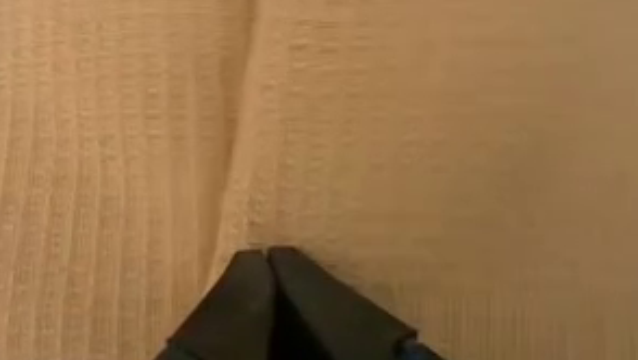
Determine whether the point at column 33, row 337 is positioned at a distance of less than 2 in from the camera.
No
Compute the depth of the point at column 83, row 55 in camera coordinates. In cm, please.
11.7
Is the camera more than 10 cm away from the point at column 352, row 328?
No
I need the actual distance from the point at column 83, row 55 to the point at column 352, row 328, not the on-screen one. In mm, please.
69
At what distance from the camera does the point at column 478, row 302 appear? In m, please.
0.110
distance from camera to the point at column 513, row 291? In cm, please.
11.0
